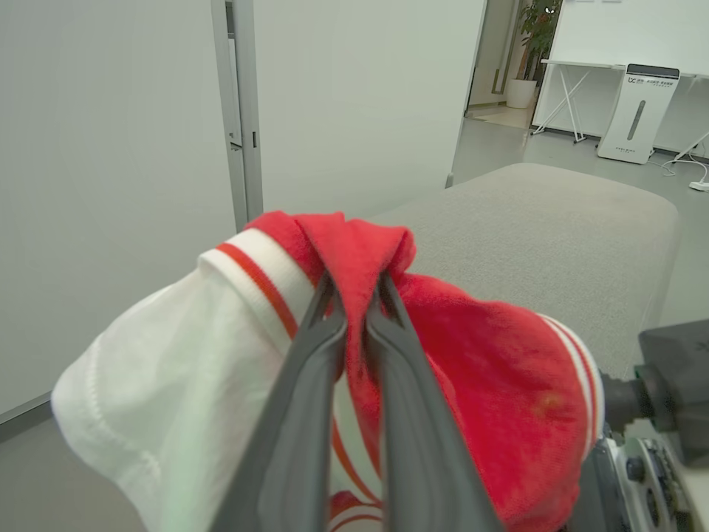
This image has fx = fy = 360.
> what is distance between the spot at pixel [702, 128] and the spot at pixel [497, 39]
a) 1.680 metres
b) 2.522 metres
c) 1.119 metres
b)
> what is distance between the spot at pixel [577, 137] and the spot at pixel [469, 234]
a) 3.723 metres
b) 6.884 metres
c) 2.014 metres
a)
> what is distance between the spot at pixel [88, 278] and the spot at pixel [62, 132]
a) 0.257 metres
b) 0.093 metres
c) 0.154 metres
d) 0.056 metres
a)
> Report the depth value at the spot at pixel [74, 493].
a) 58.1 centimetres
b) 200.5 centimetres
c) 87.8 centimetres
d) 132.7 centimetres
a)
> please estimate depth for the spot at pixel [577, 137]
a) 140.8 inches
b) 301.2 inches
a)
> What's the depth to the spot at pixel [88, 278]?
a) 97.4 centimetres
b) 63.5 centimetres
b)
